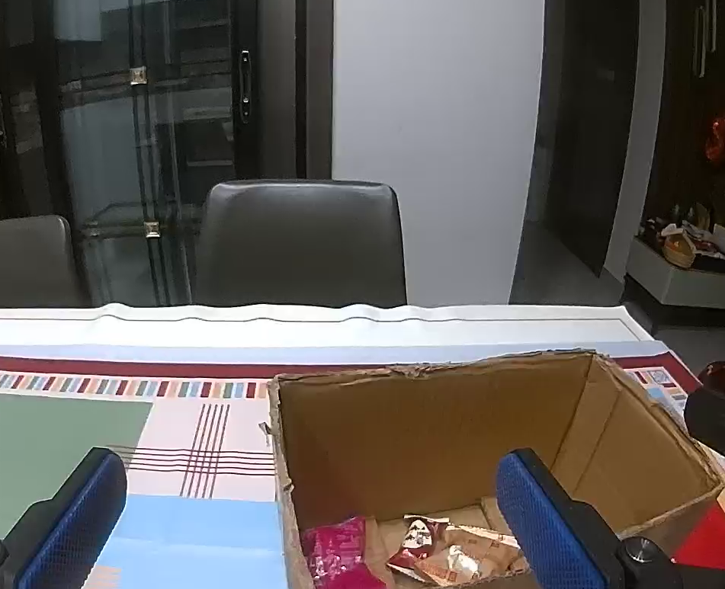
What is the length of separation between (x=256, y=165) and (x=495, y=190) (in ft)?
2.358

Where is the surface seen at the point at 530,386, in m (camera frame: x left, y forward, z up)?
(-0.118, 0.306, -0.062)

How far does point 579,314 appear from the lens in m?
0.683

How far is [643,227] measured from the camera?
2.239 m

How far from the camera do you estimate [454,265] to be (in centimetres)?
144.9

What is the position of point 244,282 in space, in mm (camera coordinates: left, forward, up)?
(218, 851, 24)

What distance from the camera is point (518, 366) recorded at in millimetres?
298

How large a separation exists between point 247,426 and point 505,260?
1194 millimetres

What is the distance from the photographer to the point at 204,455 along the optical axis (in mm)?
390

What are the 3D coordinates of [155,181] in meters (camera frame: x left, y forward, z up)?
(0.654, 1.369, 0.370)

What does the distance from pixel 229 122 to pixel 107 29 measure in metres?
0.512

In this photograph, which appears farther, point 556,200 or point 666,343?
point 556,200

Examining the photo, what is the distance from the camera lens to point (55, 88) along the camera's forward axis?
115.9 centimetres

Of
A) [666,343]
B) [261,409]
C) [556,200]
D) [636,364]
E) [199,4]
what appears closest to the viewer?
[261,409]

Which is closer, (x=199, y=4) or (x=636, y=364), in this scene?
(x=636, y=364)

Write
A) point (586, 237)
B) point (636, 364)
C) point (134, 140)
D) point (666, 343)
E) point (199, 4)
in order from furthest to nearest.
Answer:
point (586, 237)
point (666, 343)
point (134, 140)
point (199, 4)
point (636, 364)

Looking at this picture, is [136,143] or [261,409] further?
[136,143]

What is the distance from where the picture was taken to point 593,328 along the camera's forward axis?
0.651 m

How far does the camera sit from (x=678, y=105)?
1.913m

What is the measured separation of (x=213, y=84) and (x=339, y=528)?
129.8 cm

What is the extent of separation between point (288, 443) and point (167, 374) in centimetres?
27.6

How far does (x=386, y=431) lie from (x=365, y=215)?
2.019 feet

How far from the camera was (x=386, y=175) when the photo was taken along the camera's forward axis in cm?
130.3
